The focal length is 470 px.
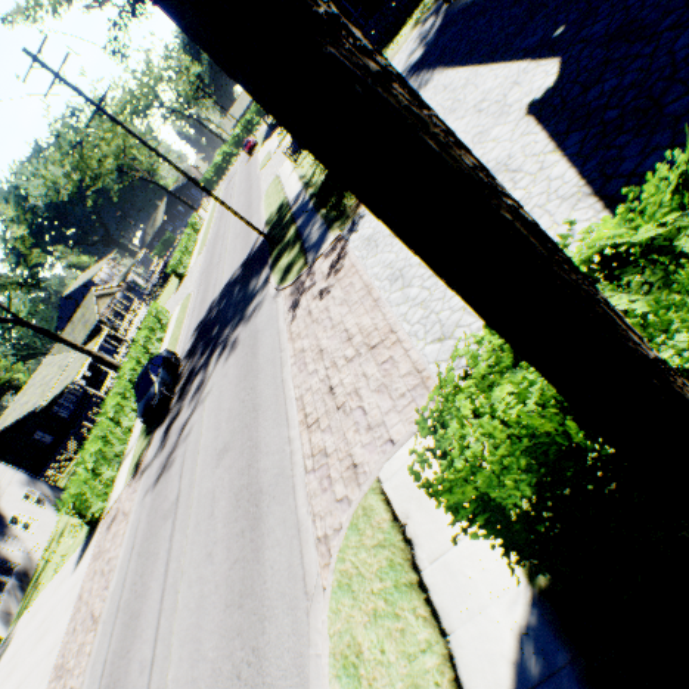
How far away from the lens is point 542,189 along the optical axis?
342 inches

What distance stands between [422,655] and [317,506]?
3501 mm

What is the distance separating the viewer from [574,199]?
7.86 meters

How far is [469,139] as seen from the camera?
12290 millimetres

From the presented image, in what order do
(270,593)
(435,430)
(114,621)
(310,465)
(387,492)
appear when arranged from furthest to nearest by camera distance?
(114,621)
(310,465)
(270,593)
(387,492)
(435,430)

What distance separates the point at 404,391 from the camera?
8.38m

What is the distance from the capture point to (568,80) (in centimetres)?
1014

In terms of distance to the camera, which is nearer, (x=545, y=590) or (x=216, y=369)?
(x=545, y=590)

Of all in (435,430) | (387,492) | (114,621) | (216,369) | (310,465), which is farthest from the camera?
(216,369)

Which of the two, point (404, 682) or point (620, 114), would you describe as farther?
point (620, 114)

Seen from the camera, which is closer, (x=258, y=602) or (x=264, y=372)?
(x=258, y=602)

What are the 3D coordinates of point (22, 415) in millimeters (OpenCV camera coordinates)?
(-28696, 6339, 40274)

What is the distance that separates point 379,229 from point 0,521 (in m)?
28.4

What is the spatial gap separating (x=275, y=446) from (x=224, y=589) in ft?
10.5

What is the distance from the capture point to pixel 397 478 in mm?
7155

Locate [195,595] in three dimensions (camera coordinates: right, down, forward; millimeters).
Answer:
(-3304, 5549, 10041)

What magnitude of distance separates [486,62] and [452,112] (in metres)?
1.78

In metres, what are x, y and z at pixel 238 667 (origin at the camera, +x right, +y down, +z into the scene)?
(-1.79, 5.42, 7.60)

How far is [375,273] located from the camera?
1219cm

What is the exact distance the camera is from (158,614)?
10.9 m

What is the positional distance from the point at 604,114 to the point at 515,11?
8777 millimetres

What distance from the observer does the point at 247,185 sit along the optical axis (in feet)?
160

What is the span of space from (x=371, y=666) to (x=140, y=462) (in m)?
17.2
